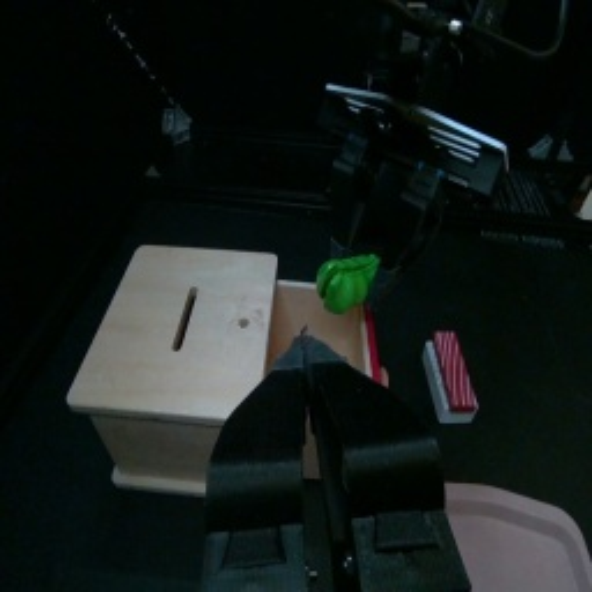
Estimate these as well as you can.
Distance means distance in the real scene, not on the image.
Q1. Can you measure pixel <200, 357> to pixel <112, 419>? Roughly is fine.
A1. 8 centimetres

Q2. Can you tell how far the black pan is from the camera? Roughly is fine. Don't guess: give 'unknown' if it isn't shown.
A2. unknown

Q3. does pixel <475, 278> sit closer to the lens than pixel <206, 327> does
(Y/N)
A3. N

